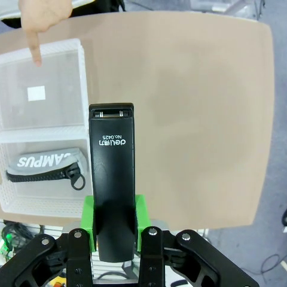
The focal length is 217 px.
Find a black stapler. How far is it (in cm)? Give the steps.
Position in the image: (111, 185)
Edges: (92, 183), (134, 182)
Apparent size = sqrt((134 - 92)**2 + (183 - 182)**2) = 42 px
Real size ~ 2.4 cm
Distance from the camera = focal length * real size / apparent size = 217 * 2.4 / 42 = 12.4 cm
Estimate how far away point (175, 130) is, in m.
0.519
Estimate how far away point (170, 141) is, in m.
0.528
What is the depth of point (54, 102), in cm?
53.2
